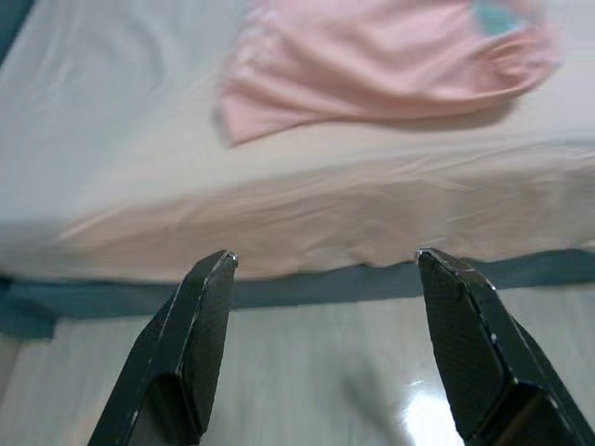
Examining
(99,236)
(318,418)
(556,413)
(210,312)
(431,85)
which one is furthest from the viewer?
(318,418)

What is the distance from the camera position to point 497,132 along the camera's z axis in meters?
0.436

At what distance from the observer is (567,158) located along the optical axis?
1.412ft

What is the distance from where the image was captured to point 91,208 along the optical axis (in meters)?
0.492

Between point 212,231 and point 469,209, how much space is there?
0.331 metres

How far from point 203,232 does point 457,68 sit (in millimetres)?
356

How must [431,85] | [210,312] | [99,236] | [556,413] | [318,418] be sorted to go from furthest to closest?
[318,418]
[99,236]
[431,85]
[210,312]
[556,413]

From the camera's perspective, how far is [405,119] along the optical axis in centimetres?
44.7

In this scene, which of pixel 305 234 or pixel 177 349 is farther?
pixel 305 234

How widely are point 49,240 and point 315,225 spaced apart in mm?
361

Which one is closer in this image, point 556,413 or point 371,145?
point 556,413

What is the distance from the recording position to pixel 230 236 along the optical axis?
0.510 m

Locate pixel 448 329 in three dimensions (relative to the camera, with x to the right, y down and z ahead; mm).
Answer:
(35, 26, 90)

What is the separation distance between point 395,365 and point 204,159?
504 millimetres

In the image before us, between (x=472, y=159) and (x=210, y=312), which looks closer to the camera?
(x=210, y=312)

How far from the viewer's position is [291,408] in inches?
27.03

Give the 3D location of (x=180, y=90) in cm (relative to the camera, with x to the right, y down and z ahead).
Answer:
(-18.4, -20.0, 57.6)

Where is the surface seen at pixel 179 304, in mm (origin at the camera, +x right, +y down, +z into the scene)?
(-25, 17, 79)

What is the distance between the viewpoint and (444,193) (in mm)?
459

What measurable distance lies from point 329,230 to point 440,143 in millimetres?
175

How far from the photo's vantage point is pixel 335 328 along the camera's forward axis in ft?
2.461

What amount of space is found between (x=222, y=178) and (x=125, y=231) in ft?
0.518

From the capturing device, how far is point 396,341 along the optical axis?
72.0cm
